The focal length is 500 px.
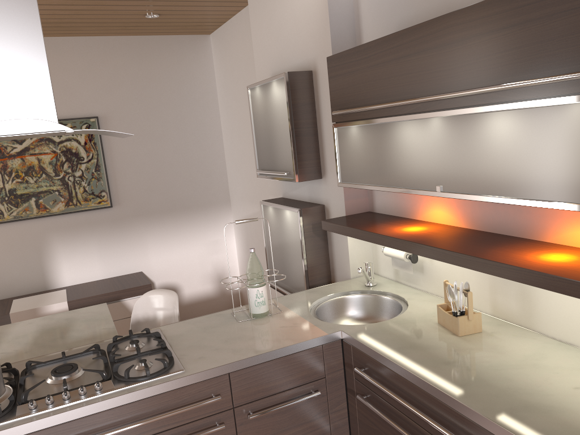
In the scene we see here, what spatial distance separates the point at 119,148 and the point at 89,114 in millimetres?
380

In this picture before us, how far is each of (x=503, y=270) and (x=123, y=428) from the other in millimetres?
1349

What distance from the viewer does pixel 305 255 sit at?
287 centimetres

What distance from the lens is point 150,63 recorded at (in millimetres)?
4507

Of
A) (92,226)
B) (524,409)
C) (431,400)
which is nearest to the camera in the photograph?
(524,409)

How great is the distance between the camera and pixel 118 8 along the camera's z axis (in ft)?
11.6

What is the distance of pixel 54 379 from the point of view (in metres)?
1.84

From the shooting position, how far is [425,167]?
71.5 inches

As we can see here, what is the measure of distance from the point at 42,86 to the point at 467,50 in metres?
1.36

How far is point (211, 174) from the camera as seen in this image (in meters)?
4.86

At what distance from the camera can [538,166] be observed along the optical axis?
139 cm

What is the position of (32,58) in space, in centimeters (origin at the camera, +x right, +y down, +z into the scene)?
(-83, -52, 162)

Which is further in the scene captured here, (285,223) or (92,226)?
(92,226)

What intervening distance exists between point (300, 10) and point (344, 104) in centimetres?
87

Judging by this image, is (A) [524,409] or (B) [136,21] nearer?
(A) [524,409]

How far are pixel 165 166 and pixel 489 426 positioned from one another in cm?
385

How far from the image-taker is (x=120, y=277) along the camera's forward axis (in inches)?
176

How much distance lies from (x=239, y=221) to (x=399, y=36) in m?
1.03

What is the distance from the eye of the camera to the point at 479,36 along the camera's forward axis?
149 cm

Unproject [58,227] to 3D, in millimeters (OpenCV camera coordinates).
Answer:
(-1995, 85, 4332)

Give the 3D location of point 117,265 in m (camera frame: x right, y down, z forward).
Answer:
(-1.57, 0.44, 4.58)

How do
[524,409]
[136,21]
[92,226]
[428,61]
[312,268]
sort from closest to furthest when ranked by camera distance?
[524,409] → [428,61] → [312,268] → [136,21] → [92,226]

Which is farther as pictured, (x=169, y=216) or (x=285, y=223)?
(x=169, y=216)
